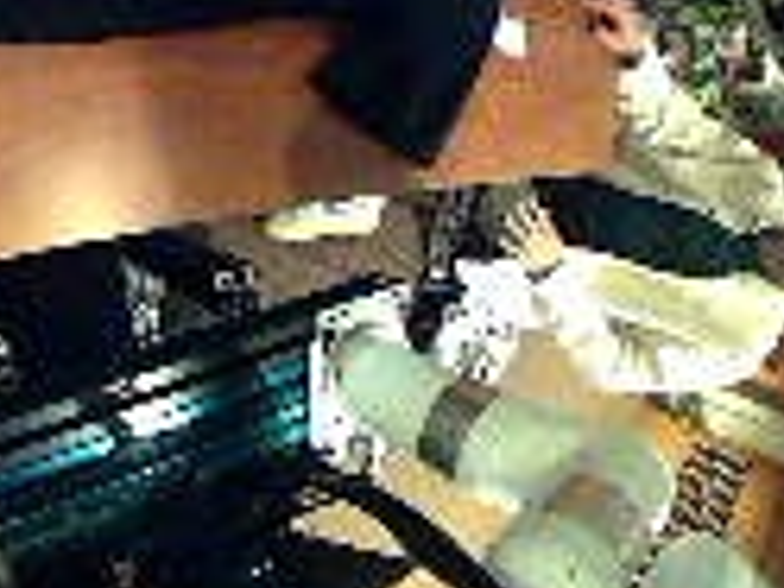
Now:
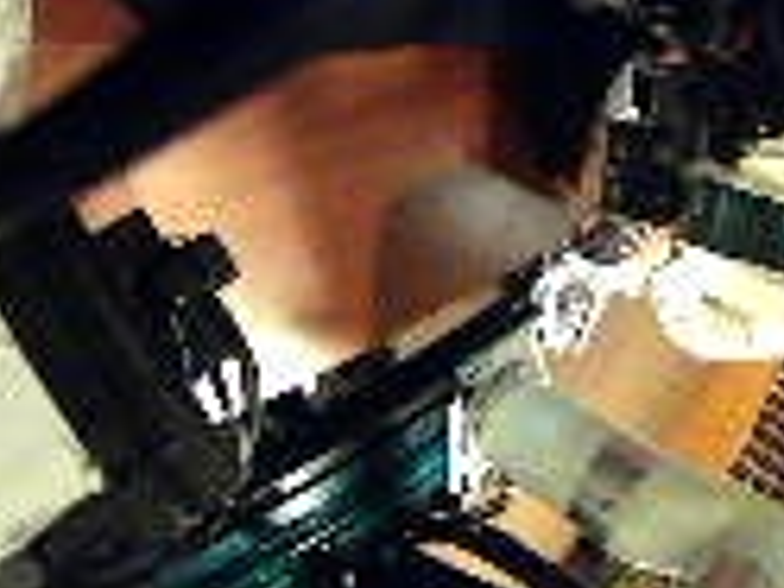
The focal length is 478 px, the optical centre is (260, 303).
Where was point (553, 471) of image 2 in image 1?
[405, 410]
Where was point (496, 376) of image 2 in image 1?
[354, 328]
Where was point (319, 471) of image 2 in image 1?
[176, 377]
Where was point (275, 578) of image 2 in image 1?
[128, 498]
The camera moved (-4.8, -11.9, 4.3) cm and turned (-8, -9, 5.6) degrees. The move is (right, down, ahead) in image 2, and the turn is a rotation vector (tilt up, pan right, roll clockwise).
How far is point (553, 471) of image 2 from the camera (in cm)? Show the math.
Match in image 1: (405, 410)
Lens distortion: too large to triangulate
Estimated depth: about 34.7 cm
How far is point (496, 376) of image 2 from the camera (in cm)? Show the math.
Match in image 1: (354, 328)
Lens distortion: too large to triangulate
Estimated depth: about 41.0 cm
